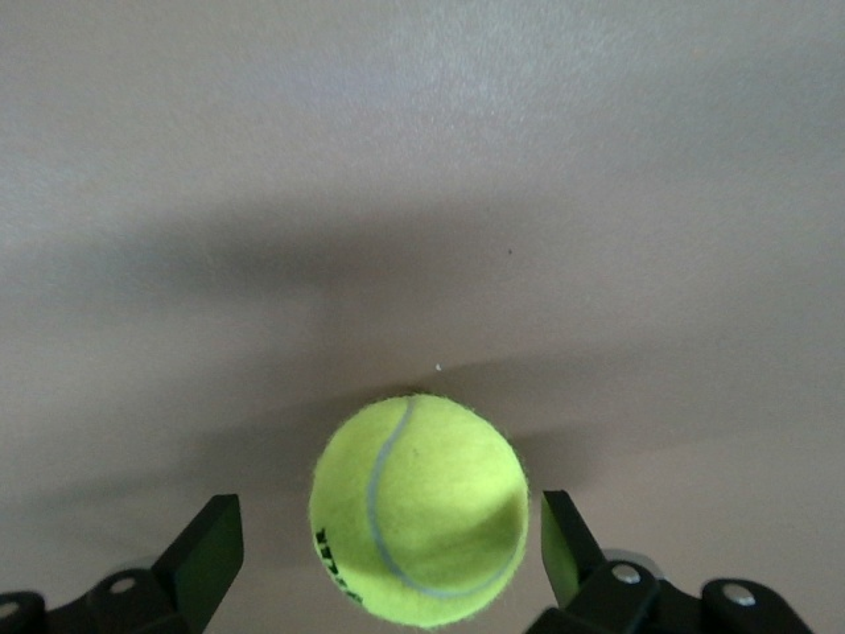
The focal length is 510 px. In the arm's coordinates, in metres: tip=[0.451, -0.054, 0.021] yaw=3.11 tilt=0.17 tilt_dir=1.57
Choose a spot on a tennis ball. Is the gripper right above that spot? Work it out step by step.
Tennis ball: at (420, 509)
Where the gripper would land: (391, 505)
Offset right in the image ≈ 0.008 m
Offset up in the image ≈ 0.016 m
Image right, in the arm's axes = (cos(yaw), sin(yaw)) = (cos(3.11), sin(3.11)) = (-1.000, 0.032)
Image up, in the arm's axes = (-sin(yaw), cos(yaw)) = (-0.032, -1.000)
Move = offset right × image right + offset up × image up = 0.008 × (-1.000, 0.032) + 0.016 × (-0.032, -1.000) = (-0.009, -0.016) m
New position = tip + move = (0.451, -0.054) + (-0.009, -0.016) = (0.442, -0.070) m
Length of the move = √((-0.009)² + (-0.016)²) = 0.018 m
Lined up (within 0.02 m)? 0.018 < 0.02, so yes
